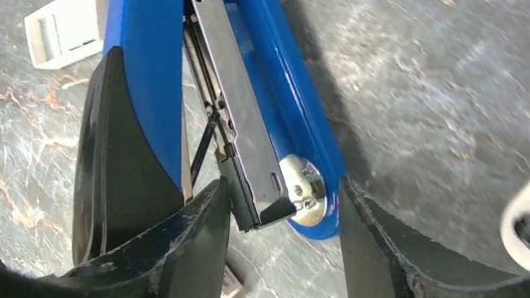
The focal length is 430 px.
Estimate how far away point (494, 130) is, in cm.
14.3
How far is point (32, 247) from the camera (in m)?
0.284
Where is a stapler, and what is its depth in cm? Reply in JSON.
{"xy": [195, 7], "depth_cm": 15.0}
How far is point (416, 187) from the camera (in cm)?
15.8
